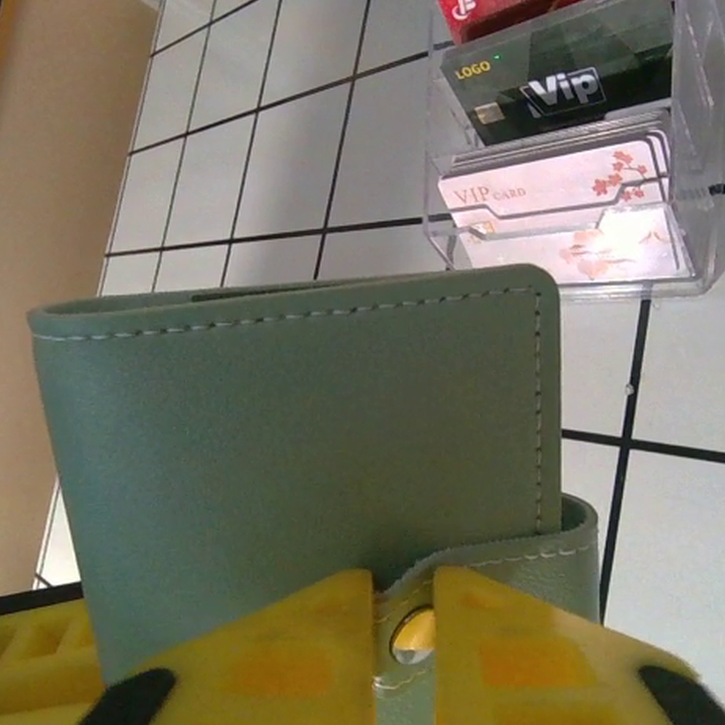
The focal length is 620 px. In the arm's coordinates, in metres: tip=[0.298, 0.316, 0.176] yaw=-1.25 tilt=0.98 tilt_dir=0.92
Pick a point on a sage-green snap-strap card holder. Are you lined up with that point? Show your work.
Sage-green snap-strap card holder: pixel (258, 441)
Where the gripper would land if it went straight down: (708, 578)
Gap right in the picture ≈ -0.004 m
Gap up in the picture ≈ 0.022 m
Picture right, in the arm's axes = (cos(yaw), sin(yaw)) = (cos(-1.25), sin(-1.25)) = (0.315, -0.949)
Picture up, in the arm's axes = (-sin(yaw), cos(yaw)) = (0.949, 0.315)
Move = gap right · picture right + gap up · picture up = -0.004 · (0.315, -0.949) + 0.022 · (0.949, 0.315) = (0.020, 0.011) m
New position = tip + move = (0.298, 0.316) + (0.020, 0.011) = (0.318, 0.327) m
Length of the move = √(0.020² + 0.011²) = 0.023 m
Lined up (within 0.02 m)? 0.023 ≥ 0.02, so no
